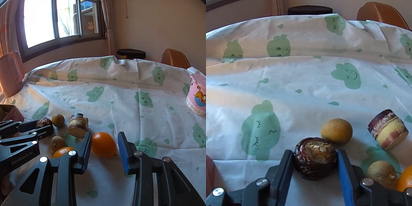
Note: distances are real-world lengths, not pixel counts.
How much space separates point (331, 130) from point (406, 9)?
100.14 inches

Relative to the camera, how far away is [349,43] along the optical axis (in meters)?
0.258

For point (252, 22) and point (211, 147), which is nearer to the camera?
point (211, 147)

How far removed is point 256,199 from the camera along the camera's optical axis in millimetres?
58

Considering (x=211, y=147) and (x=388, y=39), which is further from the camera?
(x=388, y=39)

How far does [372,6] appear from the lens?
1080 millimetres

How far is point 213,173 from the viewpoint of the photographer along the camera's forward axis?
106 mm

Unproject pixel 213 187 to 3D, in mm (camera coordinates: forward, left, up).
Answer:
(99, 89, -74)

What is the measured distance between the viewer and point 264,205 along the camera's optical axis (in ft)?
0.196

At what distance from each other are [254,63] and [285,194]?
0.706 feet

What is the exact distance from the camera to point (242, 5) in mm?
1280

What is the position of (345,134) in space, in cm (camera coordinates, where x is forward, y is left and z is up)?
(12.4, -3.2, -2.7)

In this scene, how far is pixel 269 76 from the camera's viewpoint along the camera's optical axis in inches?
8.32

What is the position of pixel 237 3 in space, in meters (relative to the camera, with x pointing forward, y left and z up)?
(1.195, 0.775, 1.094)

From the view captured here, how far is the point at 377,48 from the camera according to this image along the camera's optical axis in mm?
260

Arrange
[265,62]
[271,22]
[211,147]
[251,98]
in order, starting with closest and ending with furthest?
[211,147] → [251,98] → [265,62] → [271,22]

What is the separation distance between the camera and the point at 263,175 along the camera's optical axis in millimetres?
112

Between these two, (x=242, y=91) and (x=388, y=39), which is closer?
(x=242, y=91)

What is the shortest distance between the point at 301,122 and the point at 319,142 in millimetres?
44

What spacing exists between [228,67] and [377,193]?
0.265 metres

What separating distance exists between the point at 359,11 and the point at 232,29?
1846 millimetres

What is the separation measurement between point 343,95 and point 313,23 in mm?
168

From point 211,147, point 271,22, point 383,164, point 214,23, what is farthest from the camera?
point 214,23
